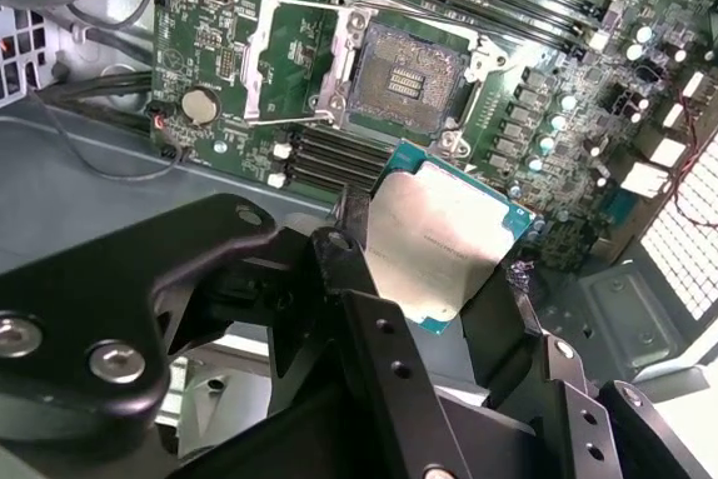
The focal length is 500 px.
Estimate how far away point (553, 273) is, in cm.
34.9
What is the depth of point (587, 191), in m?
0.324
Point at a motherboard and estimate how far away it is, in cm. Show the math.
Position in the image: (528, 81)
Opposite edges: (155, 125), (673, 125)
Apparent span = 673 - 155 = 518 px
Physical span: about 30.3 cm
Distance from the camera = focal length * physical span / apparent span = 500 * 30.3 / 518 = 29.2 cm
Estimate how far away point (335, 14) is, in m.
0.267
